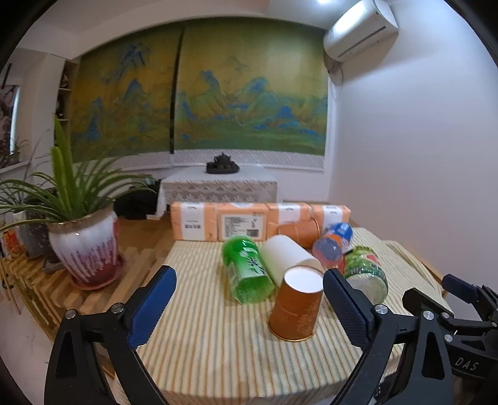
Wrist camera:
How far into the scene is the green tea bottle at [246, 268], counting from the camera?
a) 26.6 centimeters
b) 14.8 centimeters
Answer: a
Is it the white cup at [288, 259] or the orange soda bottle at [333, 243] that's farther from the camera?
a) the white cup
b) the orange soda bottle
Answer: b
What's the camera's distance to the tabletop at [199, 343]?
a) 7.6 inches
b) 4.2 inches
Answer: a
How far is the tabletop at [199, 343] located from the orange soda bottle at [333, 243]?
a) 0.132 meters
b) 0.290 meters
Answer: b
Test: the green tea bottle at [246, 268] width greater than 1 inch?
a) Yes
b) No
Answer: a
